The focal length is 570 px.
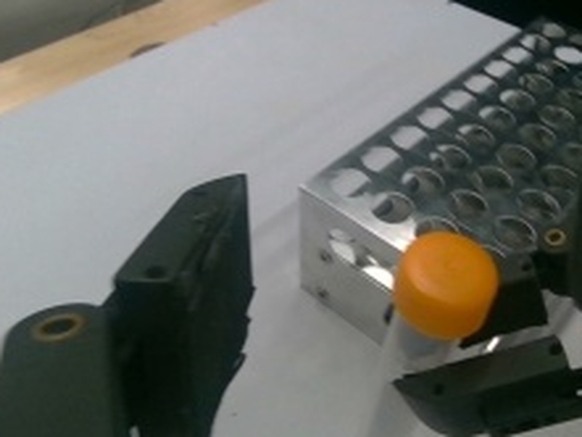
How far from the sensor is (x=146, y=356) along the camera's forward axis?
7.4 centimetres

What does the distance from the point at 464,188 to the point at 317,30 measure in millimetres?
300

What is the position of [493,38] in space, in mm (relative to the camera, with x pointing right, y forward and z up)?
(184, 497, 164)

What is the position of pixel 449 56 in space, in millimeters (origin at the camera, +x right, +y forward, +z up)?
(136, 476, 139)

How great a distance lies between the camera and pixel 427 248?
0.119 m

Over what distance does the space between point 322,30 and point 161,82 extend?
0.503 feet

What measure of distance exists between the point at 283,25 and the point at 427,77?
14.5cm

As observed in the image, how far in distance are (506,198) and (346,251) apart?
0.076m

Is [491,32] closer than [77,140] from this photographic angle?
No

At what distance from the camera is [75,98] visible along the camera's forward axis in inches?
16.95

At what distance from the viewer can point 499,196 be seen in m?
0.250

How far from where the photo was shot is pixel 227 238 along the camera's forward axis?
0.282ft

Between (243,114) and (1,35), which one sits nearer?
(243,114)

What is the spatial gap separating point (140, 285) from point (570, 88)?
1.006 feet

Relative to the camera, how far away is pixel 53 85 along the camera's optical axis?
1.572ft

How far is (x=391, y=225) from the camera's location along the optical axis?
239 mm

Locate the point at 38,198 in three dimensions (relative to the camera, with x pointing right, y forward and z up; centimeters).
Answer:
(-15.0, 35.8, 1.2)

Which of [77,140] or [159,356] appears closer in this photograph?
[159,356]

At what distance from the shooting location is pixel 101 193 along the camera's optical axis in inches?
14.24

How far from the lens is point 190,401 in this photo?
0.246 feet

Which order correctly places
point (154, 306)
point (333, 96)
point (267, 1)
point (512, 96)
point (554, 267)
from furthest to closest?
point (267, 1) > point (333, 96) > point (512, 96) > point (554, 267) > point (154, 306)

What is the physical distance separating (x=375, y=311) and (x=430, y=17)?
359 millimetres

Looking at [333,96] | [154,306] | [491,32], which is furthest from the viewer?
[491,32]
